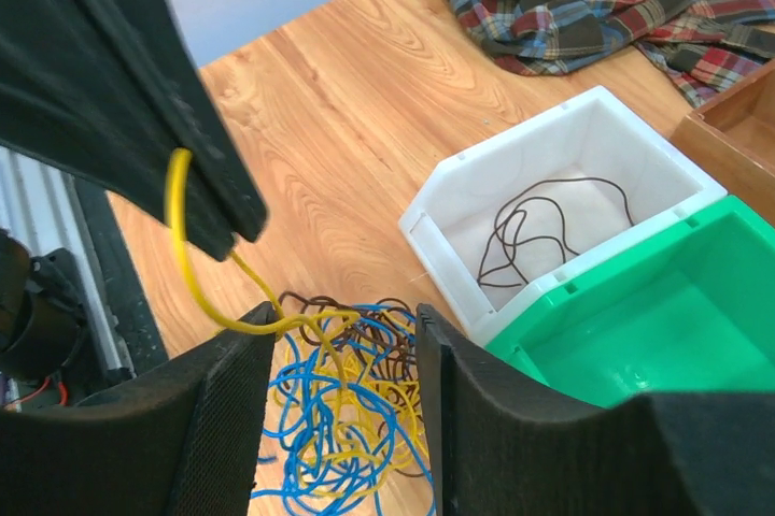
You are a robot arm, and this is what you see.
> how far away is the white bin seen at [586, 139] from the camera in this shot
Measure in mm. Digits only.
374
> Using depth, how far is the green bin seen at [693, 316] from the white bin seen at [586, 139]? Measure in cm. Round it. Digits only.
16
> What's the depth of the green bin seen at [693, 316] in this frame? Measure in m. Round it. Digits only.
0.33
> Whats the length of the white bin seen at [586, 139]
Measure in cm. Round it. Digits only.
19
